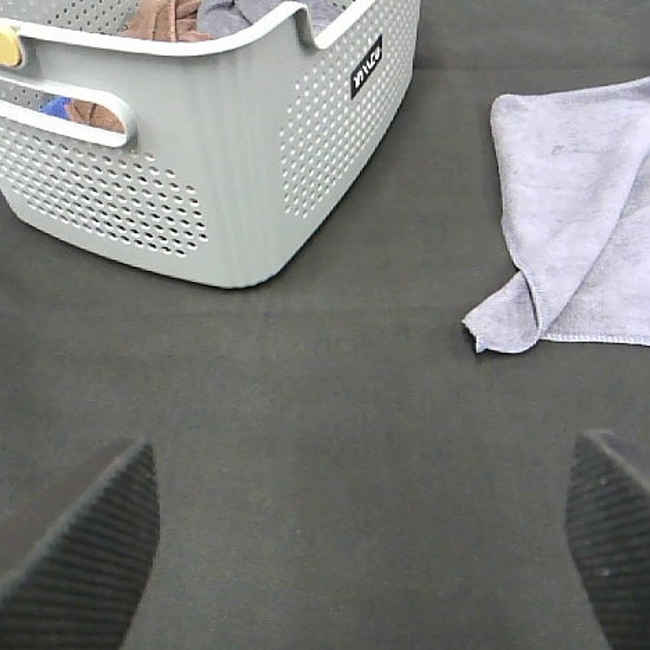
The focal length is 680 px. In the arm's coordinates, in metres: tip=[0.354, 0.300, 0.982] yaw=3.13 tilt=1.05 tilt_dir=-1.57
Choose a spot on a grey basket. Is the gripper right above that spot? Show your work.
Grey basket: pixel (218, 167)
Where the gripper would land: below the picture
Error right in the picture ≈ -0.082 m
Error up in the picture ≈ 0.260 m
Picture right, in the arm's axes = (cos(yaw), sin(yaw)) = (cos(3.13), sin(3.13)) = (-1.000, 0.012)
Picture up, in the arm's axes = (-sin(yaw), cos(yaw)) = (-0.012, -1.000)
Move = error right · picture right + error up · picture up = -0.082 · (-1.000, 0.012) + 0.260 · (-0.012, -1.000) = (0.079, -0.261) m
Target = tip + move = (0.354, 0.300) + (0.079, -0.261) = (0.433, 0.039) m
Length of the move = √(0.079² + (-0.261)²) = 0.273 m
Lined up (within 0.02 m)? 0.273 ≥ 0.02, so no
